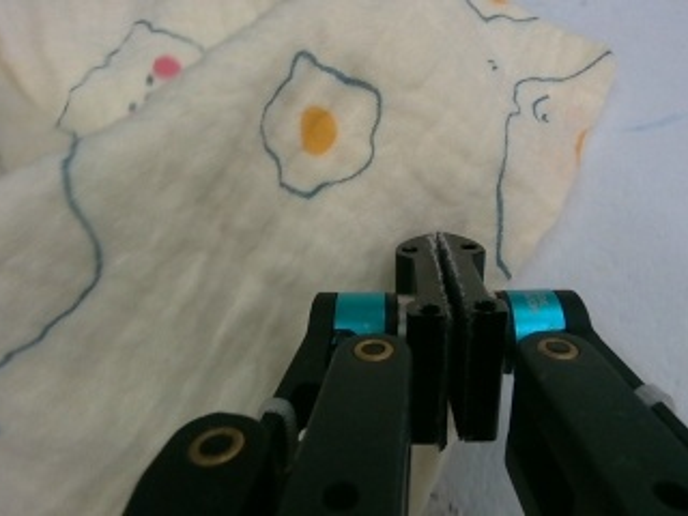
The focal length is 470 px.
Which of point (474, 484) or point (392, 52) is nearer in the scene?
point (474, 484)

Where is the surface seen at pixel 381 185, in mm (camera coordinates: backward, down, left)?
(-112, -17, -9)

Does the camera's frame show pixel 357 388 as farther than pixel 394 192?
No

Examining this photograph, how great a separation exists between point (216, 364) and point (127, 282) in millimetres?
28

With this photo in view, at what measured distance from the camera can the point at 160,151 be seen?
12.3 centimetres

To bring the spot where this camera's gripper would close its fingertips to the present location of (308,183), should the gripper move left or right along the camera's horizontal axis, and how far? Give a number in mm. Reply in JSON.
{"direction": "left", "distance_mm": 28}

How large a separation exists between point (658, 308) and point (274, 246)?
91 millimetres

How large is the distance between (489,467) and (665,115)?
107 millimetres

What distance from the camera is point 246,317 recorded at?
0.103 metres

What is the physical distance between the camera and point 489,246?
0.326 ft

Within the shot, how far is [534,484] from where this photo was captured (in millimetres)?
66

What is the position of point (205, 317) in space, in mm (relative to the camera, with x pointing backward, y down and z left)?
(-104, 13, 30)

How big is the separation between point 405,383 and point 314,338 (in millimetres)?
22

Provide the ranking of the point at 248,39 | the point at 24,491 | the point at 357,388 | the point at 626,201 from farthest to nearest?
the point at 248,39 > the point at 626,201 > the point at 24,491 > the point at 357,388

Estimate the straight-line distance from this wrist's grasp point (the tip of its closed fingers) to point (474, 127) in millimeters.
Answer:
42

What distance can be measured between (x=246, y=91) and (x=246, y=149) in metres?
0.018

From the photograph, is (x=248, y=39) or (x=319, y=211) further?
(x=248, y=39)

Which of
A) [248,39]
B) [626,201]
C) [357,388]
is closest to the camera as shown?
[357,388]

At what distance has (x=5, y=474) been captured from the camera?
0.095 meters

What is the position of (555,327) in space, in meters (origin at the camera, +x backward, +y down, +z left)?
(-0.075, 0.012, -0.035)

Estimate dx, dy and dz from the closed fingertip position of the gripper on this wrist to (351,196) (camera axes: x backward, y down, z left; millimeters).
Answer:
(-2, -21, 17)

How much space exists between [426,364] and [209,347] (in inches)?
1.92

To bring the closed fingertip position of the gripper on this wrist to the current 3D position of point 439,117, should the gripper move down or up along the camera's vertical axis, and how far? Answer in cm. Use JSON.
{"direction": "up", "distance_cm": 4.2}

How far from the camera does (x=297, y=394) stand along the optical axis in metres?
0.071

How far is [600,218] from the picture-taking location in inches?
4.49

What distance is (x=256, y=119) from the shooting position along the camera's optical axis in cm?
12.5

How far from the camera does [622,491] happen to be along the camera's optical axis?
0.144 ft
